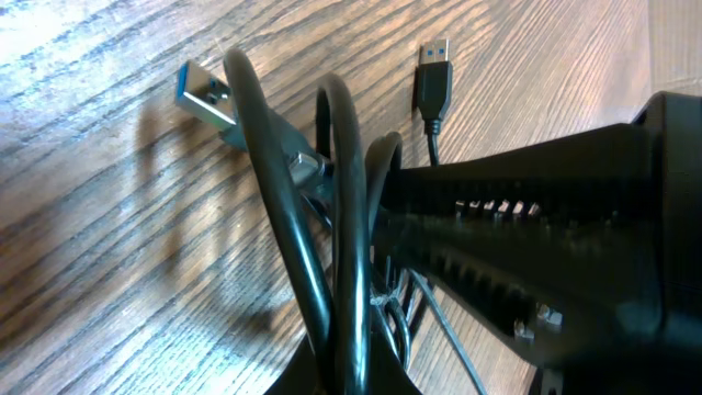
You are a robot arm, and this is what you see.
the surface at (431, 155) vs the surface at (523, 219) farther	the surface at (431, 155)
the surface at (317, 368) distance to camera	0.062 meters
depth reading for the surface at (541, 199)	0.101 meters
